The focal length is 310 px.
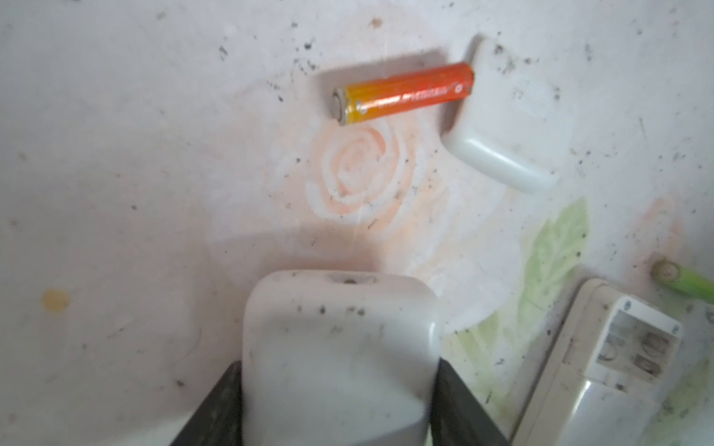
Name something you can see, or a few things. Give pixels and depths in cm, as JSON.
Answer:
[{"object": "orange battery", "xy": [405, 93], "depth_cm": 8.7}, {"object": "white cover", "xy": [503, 128], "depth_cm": 10.4}, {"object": "white remote control", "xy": [340, 316], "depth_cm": 7.9}]

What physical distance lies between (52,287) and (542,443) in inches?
6.70

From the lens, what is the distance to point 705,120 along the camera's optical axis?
14.9 centimetres

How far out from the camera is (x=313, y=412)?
8.1 cm

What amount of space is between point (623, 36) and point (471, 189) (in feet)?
0.278

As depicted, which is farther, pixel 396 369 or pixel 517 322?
pixel 517 322

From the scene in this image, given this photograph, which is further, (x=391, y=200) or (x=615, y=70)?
(x=615, y=70)

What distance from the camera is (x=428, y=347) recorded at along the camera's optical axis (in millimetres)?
84

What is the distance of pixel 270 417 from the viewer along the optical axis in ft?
0.263

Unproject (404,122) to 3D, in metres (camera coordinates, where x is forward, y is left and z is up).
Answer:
(0.100, -0.015, 0.030)

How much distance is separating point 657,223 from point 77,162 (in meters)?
0.221

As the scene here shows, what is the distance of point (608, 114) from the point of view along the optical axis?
0.421ft

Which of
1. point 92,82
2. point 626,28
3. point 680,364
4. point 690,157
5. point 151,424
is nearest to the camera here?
point 92,82

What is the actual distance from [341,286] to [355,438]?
3.7 cm

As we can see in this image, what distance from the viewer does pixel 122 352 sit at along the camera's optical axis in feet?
0.279

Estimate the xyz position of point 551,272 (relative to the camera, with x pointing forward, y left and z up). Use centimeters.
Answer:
(13.4, -7.9, -1.8)

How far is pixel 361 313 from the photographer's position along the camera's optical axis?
0.261 feet

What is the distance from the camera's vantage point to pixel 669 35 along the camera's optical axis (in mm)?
131
